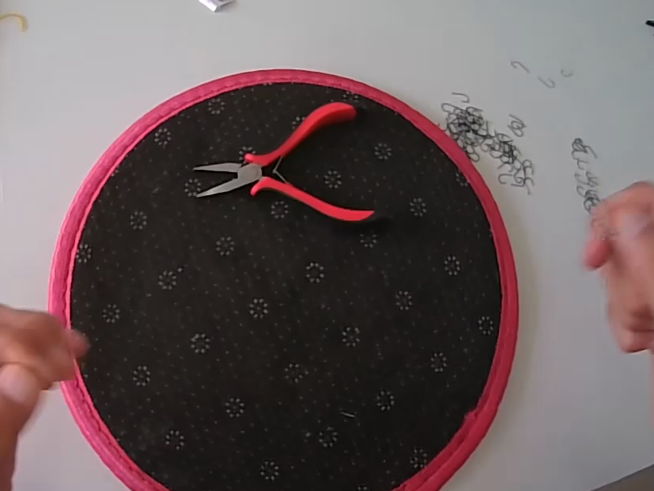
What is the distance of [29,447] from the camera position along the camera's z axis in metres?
0.243

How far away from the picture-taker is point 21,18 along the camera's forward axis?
0.338 meters

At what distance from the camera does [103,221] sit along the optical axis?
282mm

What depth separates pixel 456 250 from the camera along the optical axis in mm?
310

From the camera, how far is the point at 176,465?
25.1 centimetres

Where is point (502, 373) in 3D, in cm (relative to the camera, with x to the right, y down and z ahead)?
(11.7, 7.6, 29.3)

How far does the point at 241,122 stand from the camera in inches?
12.27

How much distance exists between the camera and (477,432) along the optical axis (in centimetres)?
28.0

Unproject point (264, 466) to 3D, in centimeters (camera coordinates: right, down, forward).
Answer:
(-3.1, 12.5, 25.7)

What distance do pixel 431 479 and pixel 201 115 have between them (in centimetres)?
27.3

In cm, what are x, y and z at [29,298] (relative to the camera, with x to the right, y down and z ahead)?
(-19.6, 3.3, 27.9)

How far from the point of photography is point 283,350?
0.913 ft

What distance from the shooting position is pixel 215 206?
296 millimetres
